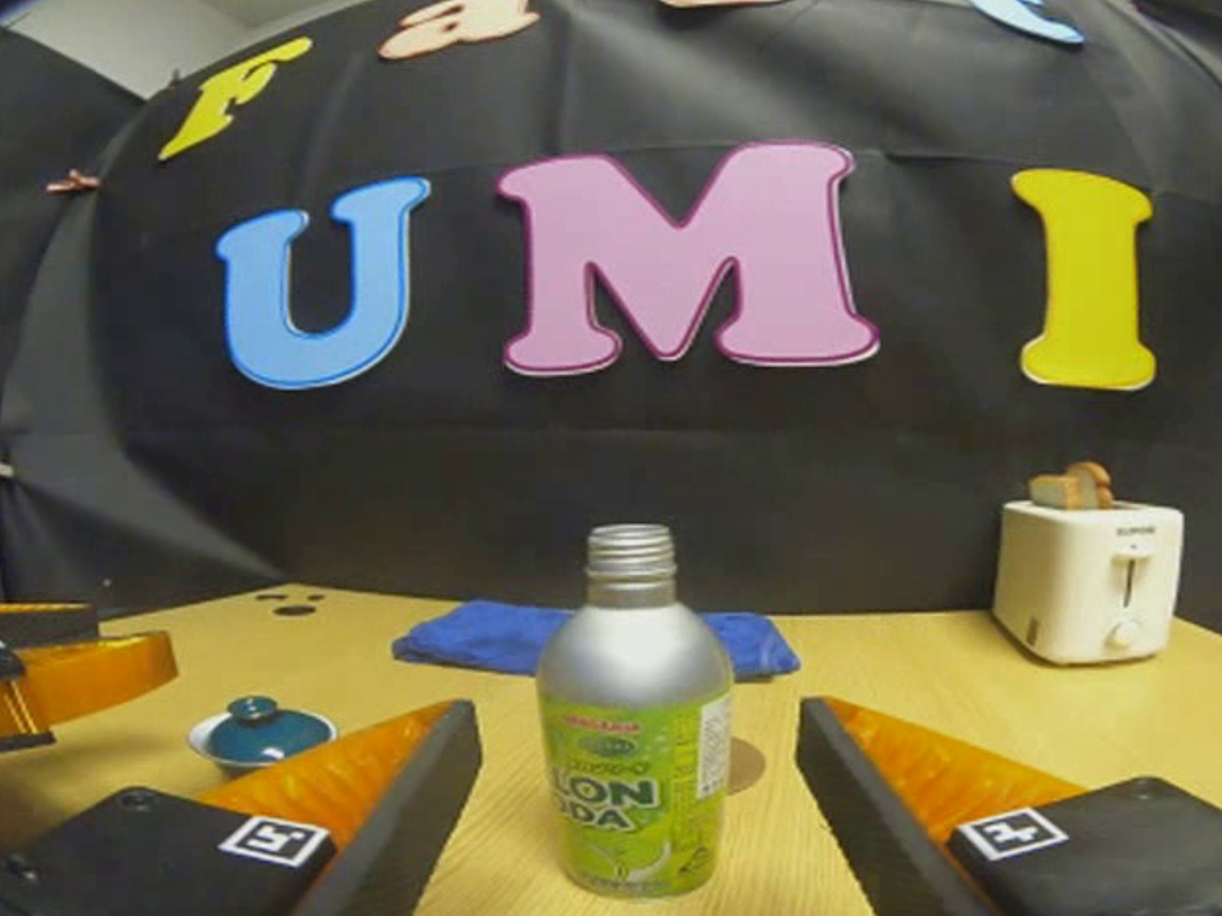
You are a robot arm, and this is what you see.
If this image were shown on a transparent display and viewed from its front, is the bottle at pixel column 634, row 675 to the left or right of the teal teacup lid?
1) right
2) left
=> 1
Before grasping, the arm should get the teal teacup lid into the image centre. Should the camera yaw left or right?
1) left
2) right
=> 1
